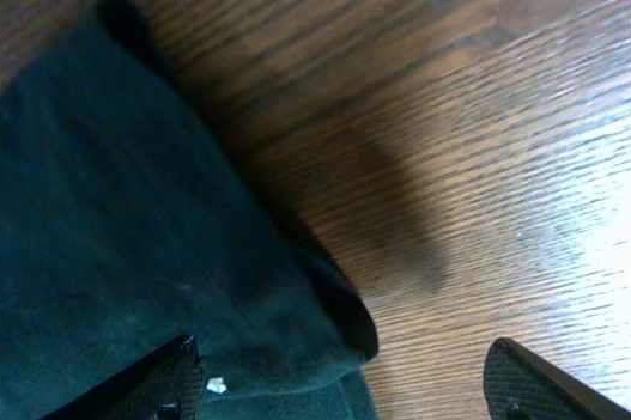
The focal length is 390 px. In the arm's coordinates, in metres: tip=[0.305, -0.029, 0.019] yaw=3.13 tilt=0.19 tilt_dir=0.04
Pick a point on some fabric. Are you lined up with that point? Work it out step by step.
Fabric: pixel (128, 253)
Going straight down, the gripper lands at: (359, 290)
Gap right in the picture ≈ -0.071 m
Gap up in the picture ≈ 0.010 m
Picture right, in the arm's axes = (cos(yaw), sin(yaw)) = (cos(3.13), sin(3.13)) = (-1.000, 0.012)
Picture up, in the arm's axes = (-sin(yaw), cos(yaw)) = (-0.012, -1.000)
Move = gap right × picture right + gap up × picture up = -0.071 × (-1.000, 0.012) + 0.010 × (-0.012, -1.000) = (0.071, -0.011) m
Goal = tip + move = (0.305, -0.029) + (0.071, -0.011) = (0.376, -0.040) m
Length of the move = √(0.071² + (-0.011)²) = 0.072 m
Lined up (within 0.02 m)? 0.072 ≥ 0.02, so no
